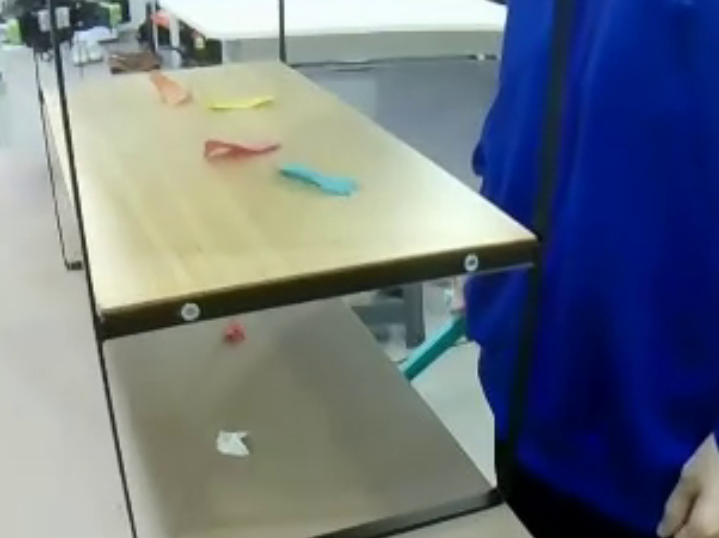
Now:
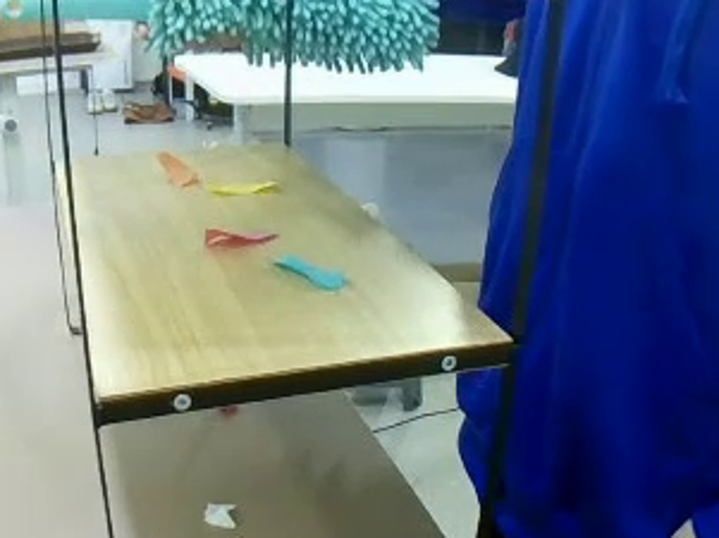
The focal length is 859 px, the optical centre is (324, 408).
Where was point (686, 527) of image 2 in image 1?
[709, 441]
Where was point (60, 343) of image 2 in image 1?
[59, 276]
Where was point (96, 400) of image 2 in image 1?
[99, 314]
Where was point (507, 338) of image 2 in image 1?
[530, 235]
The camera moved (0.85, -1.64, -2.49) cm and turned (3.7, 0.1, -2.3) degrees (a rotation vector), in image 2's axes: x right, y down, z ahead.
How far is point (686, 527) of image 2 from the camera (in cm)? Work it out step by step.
Match in image 1: (709, 441)
Lens distortion: too large to triangulate
Estimated depth ≈ 53.5 cm
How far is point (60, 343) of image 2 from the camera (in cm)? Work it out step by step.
Match in image 1: (59, 276)
Lens distortion: too large to triangulate
Estimated depth ≈ 74.1 cm
